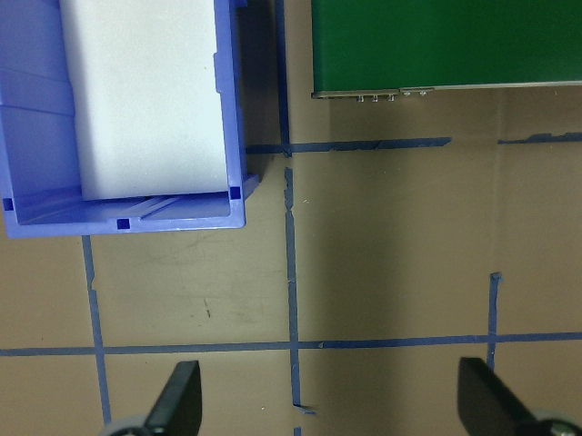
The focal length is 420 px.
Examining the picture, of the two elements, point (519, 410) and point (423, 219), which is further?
point (423, 219)

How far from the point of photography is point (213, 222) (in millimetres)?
344

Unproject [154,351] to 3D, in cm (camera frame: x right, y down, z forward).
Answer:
(-17.2, 16.2, 51.4)

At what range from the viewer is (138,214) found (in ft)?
1.17

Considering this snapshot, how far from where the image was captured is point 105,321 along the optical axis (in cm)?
50.8

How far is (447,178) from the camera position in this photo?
470mm

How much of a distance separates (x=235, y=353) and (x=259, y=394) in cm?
6.2

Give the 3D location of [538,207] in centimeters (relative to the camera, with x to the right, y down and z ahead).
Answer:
(27.5, -1.2, 47.4)

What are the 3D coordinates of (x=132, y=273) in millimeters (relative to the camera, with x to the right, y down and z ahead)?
(-192, 65, 497)

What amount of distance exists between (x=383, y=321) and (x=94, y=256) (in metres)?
0.35

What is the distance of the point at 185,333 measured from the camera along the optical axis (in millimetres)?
509

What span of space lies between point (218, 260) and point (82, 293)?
0.17 metres

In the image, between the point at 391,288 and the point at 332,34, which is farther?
the point at 391,288

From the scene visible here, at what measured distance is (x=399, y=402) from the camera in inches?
20.43

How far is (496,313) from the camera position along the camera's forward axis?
0.50 metres

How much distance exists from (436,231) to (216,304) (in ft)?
0.89

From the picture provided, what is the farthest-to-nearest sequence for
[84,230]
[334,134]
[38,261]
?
[38,261], [334,134], [84,230]

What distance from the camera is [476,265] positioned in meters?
0.49

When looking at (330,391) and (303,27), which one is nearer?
(303,27)

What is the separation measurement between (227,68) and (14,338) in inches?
17.25

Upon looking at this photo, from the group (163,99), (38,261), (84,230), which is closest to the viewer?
(84,230)

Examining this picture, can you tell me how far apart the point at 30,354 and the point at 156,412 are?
1.685ft

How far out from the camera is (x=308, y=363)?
0.51 meters
